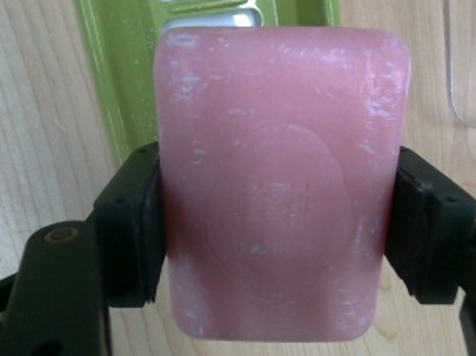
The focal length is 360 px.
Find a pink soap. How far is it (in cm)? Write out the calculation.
Position in the image: (280, 182)
Edge pixels: (163, 185), (393, 185)
Size in pixels = 393 - 163 = 230 px
Physical size ≈ 4.8 cm
Distance = focal length * physical size / size in pixels = 360 * 4.8 / 230 = 7.5 cm
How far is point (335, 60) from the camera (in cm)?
6.5
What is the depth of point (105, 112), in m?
0.133
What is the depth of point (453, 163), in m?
0.203
